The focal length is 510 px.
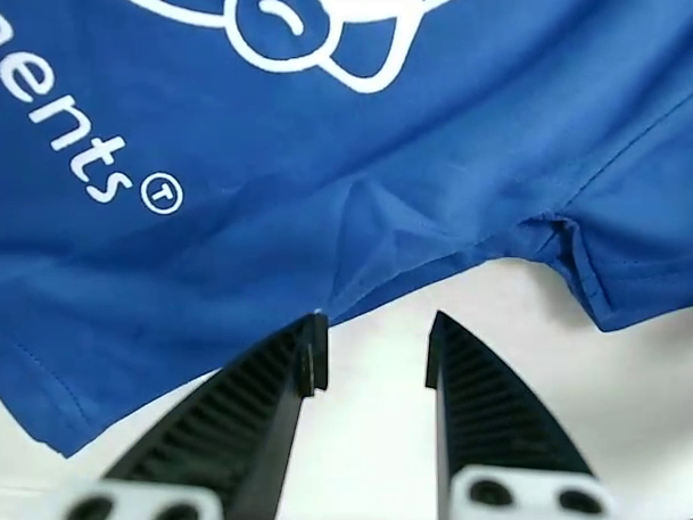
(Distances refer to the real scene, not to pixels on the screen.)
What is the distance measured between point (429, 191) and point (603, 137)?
50 mm

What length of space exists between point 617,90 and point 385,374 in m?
0.124

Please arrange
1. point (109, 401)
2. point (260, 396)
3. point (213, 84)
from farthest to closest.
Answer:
point (109, 401)
point (213, 84)
point (260, 396)

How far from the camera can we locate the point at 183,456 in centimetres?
8.5

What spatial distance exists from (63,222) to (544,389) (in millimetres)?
183

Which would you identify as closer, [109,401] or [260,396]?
[260,396]

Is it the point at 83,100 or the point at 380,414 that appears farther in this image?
the point at 380,414

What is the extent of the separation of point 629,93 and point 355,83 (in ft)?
0.241

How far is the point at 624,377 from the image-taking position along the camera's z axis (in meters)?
0.204

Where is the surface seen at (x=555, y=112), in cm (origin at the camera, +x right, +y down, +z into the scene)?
(5.6, -3.9, 13.7)

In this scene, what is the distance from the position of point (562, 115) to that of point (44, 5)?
0.135 m

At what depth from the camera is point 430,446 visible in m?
0.220

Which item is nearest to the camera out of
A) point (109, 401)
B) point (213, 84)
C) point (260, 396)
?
point (260, 396)

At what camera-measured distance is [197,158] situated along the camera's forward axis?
0.146 meters

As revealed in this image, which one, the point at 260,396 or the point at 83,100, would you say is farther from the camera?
the point at 83,100

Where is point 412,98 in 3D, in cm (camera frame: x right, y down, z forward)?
(1.8, -4.3, 13.7)

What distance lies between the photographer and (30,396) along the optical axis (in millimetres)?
185

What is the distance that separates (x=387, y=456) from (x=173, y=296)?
0.385 feet

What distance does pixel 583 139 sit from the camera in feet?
0.467

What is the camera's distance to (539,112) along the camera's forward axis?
0.137m

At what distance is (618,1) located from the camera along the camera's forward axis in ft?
0.419

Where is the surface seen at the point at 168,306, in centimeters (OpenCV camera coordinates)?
(-5.8, 1.5, 16.9)

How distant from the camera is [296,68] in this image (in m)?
0.134
